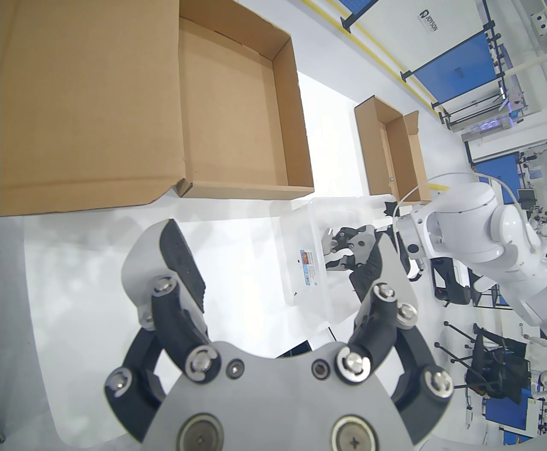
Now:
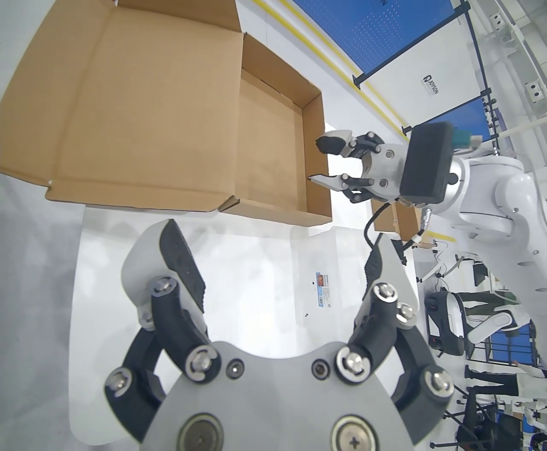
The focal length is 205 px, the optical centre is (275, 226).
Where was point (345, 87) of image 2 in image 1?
[333, 31]
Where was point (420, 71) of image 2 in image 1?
[414, 7]
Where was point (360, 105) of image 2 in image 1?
[353, 51]
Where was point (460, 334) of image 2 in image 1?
[466, 284]
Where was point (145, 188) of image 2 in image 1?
[79, 185]
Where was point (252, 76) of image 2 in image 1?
[204, 29]
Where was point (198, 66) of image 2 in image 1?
[125, 26]
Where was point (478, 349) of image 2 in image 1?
[485, 296]
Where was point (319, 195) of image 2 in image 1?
[298, 164]
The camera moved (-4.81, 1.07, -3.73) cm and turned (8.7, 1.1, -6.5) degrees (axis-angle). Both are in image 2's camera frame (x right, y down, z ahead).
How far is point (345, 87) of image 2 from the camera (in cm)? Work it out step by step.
Same point in image 1: (333, 31)
Lens distortion: too large to triangulate
Depth ≈ 233.9 cm
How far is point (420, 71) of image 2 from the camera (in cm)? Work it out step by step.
Same point in image 1: (414, 7)
Lens distortion: too large to triangulate
Depth ≈ 271.8 cm
